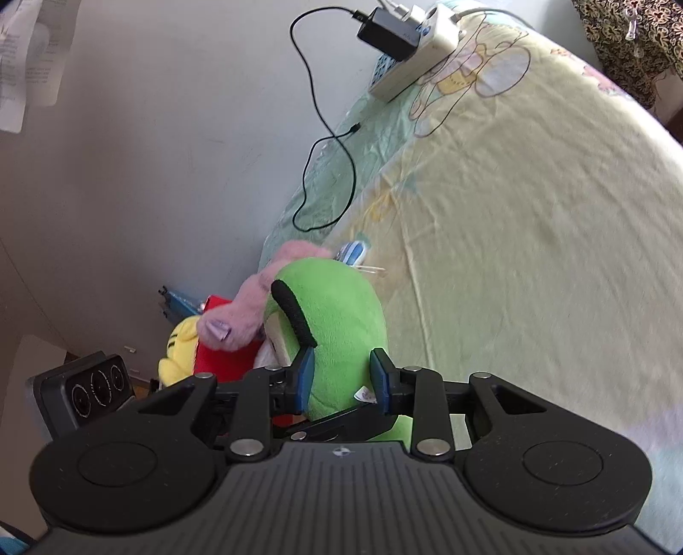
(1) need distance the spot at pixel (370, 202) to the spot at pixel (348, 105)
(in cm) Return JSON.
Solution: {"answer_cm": 33}
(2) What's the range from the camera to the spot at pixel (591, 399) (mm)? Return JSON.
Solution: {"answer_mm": 95}
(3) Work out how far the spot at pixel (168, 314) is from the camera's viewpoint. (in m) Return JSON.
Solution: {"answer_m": 1.17}
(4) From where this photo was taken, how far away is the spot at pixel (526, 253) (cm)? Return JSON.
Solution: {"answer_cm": 15}
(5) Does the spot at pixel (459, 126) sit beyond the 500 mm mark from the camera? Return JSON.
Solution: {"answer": false}
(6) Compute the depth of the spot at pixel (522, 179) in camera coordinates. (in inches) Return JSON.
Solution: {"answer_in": 7}
